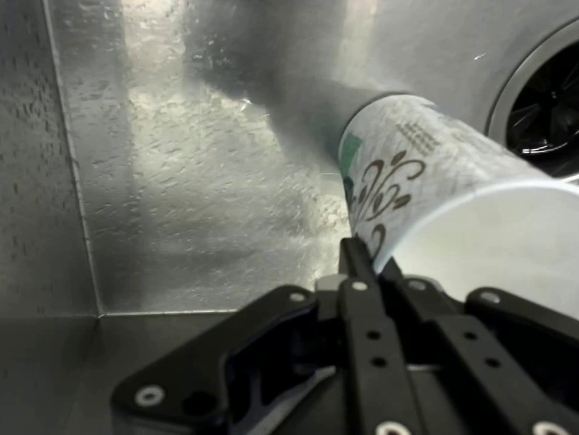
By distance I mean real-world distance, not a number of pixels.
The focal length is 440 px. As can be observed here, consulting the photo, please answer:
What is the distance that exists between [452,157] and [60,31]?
17.0 cm

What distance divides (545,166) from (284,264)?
175mm

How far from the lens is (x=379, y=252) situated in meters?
0.148

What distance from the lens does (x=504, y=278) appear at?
18.6cm

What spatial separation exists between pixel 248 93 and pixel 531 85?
162 millimetres

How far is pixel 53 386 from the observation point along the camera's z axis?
195 millimetres

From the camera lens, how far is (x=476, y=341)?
0.096 m

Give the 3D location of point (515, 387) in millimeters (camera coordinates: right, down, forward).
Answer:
(40, 30, 80)

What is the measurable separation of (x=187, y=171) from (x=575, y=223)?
172 mm

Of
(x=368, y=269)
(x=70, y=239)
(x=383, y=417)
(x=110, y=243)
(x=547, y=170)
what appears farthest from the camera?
(x=547, y=170)

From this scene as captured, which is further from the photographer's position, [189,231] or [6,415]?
[189,231]

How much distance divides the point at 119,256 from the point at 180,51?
121 mm

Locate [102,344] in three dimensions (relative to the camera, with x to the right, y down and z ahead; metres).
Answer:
(-0.110, 0.075, 0.258)

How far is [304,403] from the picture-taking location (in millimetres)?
86

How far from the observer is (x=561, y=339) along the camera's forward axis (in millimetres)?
104

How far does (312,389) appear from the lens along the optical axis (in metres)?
0.091

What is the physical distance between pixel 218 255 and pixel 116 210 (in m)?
0.063

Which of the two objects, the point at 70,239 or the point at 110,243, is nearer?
the point at 70,239

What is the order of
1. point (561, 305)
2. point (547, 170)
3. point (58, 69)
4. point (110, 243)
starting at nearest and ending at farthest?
point (561, 305), point (58, 69), point (110, 243), point (547, 170)

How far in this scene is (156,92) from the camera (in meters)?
0.208

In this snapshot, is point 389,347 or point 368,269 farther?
point 368,269

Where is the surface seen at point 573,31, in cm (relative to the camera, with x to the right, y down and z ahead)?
(14.1, -9.2, 22.3)

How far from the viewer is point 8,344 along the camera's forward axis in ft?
0.483
